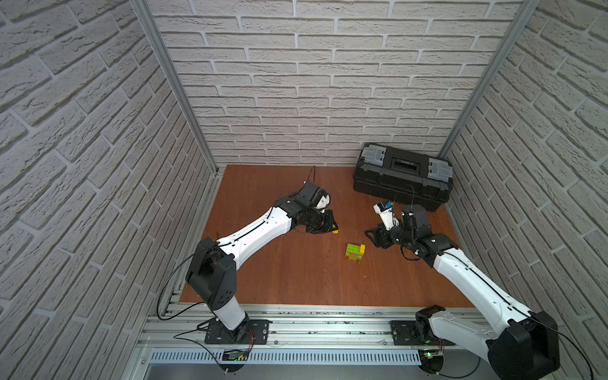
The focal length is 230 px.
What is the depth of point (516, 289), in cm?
76.0
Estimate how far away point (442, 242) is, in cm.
57.7
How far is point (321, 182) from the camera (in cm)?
118.9
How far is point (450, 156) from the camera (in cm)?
113.5
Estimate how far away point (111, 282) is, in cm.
62.9
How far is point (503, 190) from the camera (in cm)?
81.0
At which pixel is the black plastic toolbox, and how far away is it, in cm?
(380, 170), 99.8 cm
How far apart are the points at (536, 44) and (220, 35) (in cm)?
99.8
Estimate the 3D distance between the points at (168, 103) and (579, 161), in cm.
128.0
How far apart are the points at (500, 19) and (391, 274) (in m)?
0.941
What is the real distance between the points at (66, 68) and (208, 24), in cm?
43.2
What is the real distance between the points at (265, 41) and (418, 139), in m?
0.806
